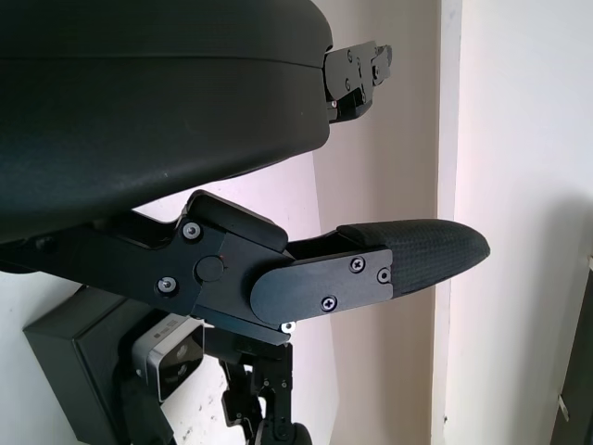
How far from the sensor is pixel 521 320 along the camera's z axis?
0.520 metres

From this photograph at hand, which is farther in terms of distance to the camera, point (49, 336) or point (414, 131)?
point (414, 131)

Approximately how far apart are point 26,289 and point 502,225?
499mm

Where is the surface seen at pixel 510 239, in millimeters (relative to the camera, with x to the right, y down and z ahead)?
(283, 27, 474)

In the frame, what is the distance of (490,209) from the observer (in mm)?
467

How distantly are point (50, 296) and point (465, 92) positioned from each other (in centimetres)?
44.1

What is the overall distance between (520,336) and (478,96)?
35.5cm

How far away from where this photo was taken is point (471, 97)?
16.53 inches

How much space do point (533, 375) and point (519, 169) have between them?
1.100 feet

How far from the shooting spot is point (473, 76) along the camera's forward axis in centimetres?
41.0

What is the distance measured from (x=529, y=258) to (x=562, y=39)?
0.261m

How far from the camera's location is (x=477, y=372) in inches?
22.97

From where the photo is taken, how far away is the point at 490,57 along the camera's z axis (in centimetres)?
39.9

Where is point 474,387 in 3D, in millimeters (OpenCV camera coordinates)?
(298, 281, 599)

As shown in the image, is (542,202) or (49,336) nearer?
(49,336)

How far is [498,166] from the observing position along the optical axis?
441 millimetres

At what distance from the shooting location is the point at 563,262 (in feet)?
1.523

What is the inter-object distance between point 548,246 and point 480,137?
169 mm

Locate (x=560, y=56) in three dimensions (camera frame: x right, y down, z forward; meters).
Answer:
(0.277, -0.171, 0.378)

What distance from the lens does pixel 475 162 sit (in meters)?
0.448
